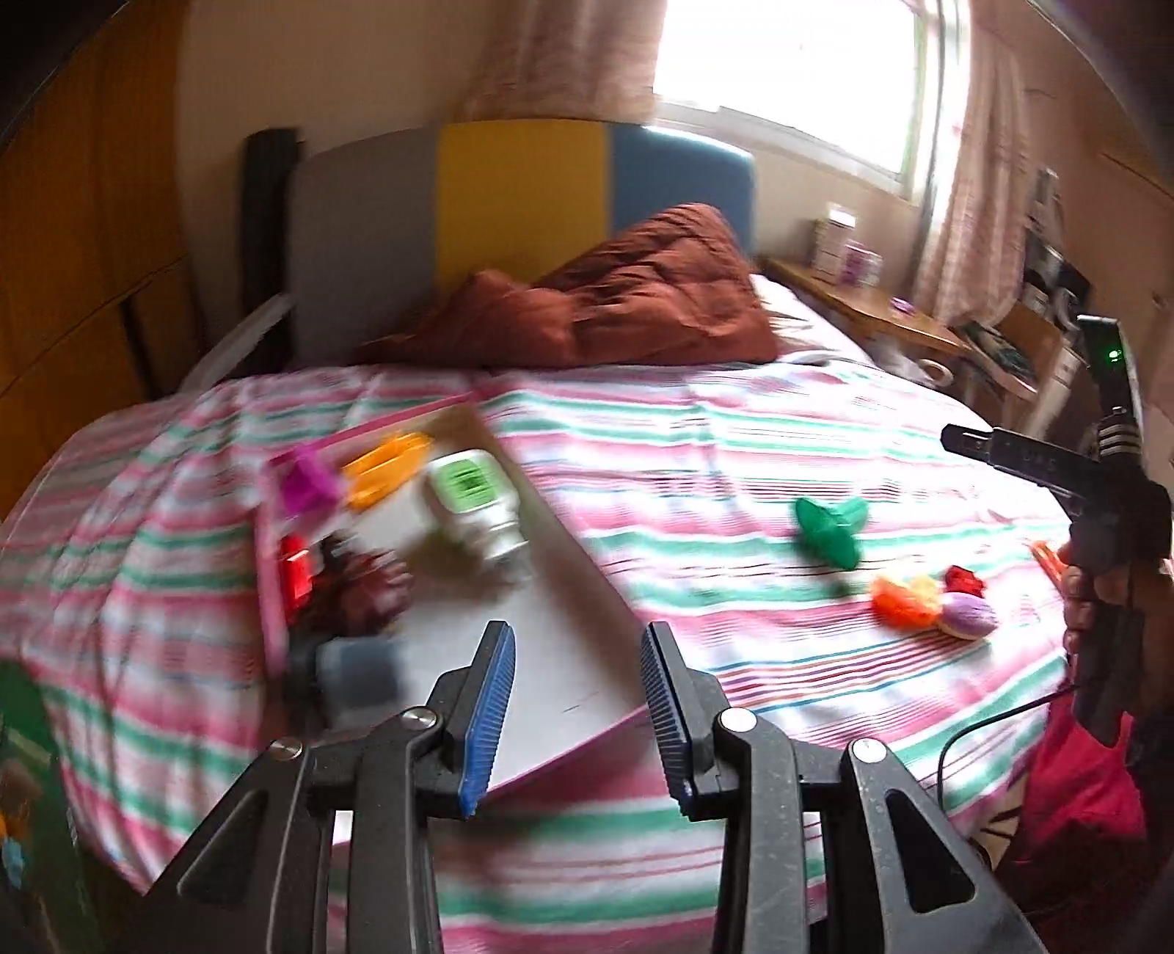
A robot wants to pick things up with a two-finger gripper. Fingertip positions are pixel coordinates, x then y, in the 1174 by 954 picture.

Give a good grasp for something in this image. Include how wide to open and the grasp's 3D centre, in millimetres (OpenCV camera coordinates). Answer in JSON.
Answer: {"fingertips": [[803, 543], [872, 523]], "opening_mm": 89, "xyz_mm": [210, 16, 317]}

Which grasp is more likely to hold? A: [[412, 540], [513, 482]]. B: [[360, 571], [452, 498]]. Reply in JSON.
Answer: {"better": "A", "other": "finger_hits_object"}

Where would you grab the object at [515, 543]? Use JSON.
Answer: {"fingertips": [[431, 548], [518, 500]]}

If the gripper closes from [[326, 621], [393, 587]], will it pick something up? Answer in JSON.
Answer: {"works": false, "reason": "slips"}

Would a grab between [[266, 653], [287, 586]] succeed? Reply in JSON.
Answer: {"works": false, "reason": "misses"}

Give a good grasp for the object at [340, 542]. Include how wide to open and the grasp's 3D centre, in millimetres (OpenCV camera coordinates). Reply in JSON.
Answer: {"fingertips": [[316, 597], [381, 564]], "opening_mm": 41, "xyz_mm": [-123, 37, 219]}

